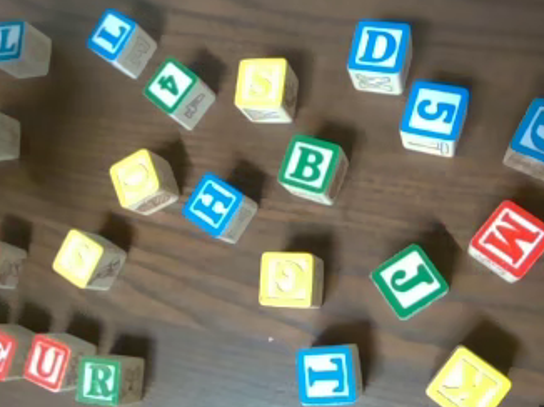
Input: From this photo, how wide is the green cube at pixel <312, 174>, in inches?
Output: Looks like 1.4 in.
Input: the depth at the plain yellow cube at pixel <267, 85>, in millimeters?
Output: That's 324 mm.
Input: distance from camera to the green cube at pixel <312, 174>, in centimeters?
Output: About 30.7 cm from the camera.
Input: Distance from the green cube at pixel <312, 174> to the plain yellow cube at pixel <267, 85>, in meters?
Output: Around 0.063 m.
